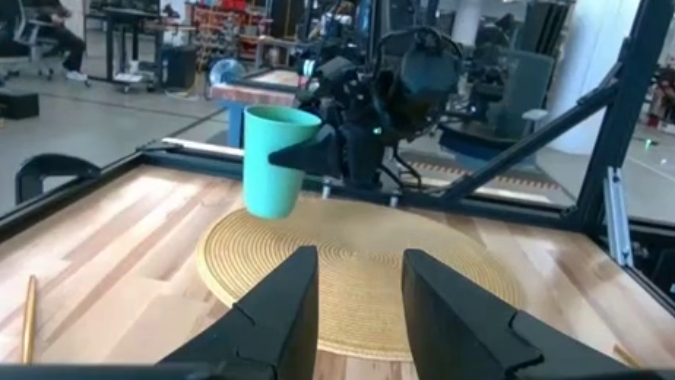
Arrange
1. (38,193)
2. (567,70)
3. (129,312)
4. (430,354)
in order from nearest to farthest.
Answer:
1. (430,354)
2. (129,312)
3. (38,193)
4. (567,70)

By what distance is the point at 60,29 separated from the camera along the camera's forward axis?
16.257 feet

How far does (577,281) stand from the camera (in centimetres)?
64.0

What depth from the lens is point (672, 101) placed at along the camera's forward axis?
5115mm

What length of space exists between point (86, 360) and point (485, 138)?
2.480 meters

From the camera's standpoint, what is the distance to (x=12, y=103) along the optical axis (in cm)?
436.2

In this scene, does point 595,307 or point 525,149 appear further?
point 525,149

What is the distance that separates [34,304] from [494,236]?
2.054 feet

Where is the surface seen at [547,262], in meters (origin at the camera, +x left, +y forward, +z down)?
(-0.301, 0.685, 0.104)

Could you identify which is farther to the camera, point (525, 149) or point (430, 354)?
point (525, 149)

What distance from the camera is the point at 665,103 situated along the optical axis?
5157 millimetres

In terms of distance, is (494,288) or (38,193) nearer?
(494,288)

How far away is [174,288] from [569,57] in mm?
4987

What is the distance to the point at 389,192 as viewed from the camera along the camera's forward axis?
32.84 inches

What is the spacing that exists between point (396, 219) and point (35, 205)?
19.83 inches

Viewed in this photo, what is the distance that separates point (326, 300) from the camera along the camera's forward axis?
497 mm

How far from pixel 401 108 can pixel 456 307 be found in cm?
46.9

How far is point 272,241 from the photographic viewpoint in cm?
61.5

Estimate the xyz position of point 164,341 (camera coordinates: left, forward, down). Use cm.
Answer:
(15.0, 40.4, 13.1)

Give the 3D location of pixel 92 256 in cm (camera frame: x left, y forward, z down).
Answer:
(27.4, 52.1, 7.4)

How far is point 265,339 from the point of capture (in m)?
0.063

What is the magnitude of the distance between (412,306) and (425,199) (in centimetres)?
76.1

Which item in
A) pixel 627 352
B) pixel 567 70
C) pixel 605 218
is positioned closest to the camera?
pixel 627 352
